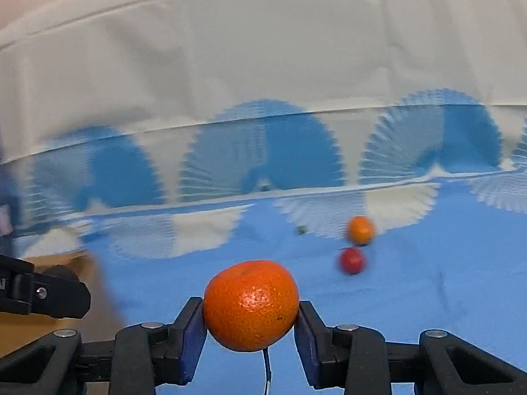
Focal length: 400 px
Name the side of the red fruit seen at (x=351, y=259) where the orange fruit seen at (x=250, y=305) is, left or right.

left

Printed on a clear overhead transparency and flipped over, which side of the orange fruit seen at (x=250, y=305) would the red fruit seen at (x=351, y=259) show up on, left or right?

left

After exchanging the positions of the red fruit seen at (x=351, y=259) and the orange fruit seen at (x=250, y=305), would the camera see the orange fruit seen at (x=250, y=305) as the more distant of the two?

yes

